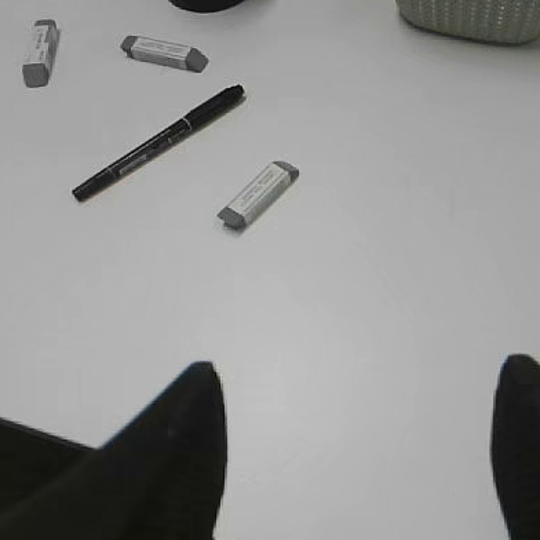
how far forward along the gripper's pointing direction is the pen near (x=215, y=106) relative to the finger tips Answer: 38.7 centimetres
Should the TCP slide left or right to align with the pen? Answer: left
